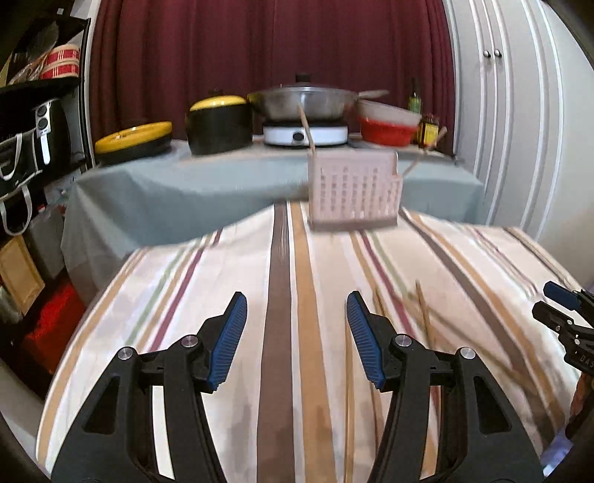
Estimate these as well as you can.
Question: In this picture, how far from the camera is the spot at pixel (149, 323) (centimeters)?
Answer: Roughly 24.1 centimeters from the viewpoint.

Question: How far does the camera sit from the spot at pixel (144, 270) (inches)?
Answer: Approximately 13.3 inches.

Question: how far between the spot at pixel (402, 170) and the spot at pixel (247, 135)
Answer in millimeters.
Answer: Looks like 466 millimeters.

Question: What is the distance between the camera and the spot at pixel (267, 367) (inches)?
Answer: Depth: 8.0 inches.

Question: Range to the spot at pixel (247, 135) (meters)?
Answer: The depth is 0.644 meters.

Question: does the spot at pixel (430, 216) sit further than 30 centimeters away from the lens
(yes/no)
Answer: Yes

